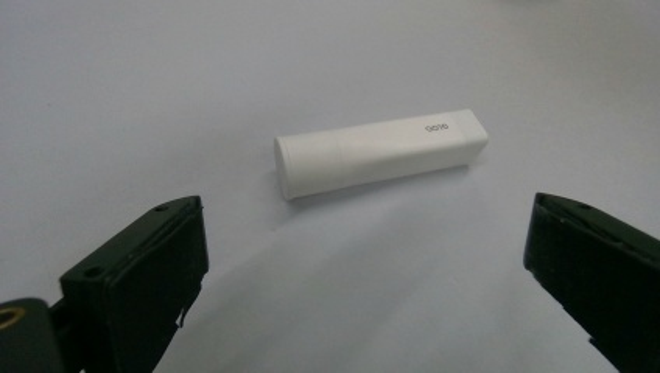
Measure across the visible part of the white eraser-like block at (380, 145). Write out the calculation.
Physical size ≈ 2.3 cm
Edges: (377, 122), (385, 178)
Apparent size = sqrt((385 - 377)^2 + (178 - 122)^2) = 57 px
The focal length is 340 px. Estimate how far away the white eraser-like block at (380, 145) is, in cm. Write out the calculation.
Distance = focal length * physical size / apparent size = 340 * 2.3 / 57 = 13.7 cm
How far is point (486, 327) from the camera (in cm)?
12.2
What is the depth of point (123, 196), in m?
0.135
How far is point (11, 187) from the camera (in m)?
0.132
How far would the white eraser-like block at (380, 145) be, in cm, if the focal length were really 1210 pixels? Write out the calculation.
Distance = focal length * physical size / apparent size = 1210 * 2.3 / 57 = 48.8 cm
